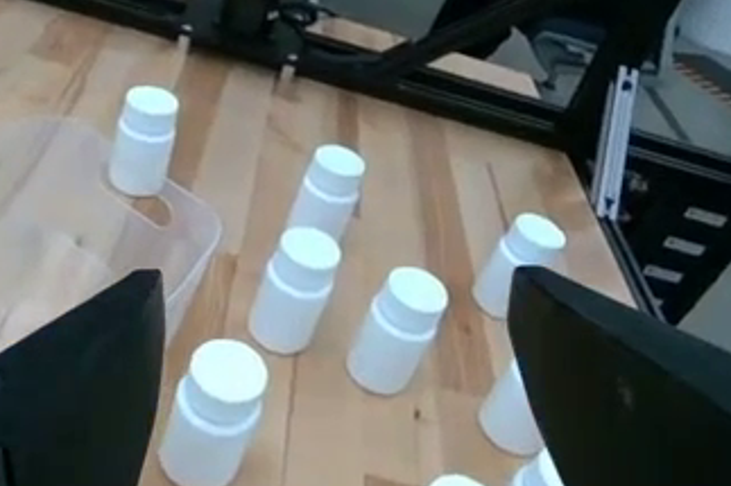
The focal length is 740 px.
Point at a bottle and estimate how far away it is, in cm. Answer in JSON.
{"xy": [216, 414], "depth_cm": 32.0}
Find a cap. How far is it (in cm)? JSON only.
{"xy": [413, 301], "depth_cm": 40.1}
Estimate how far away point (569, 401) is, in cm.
8.9
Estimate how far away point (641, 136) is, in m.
0.819
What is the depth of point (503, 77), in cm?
90.2
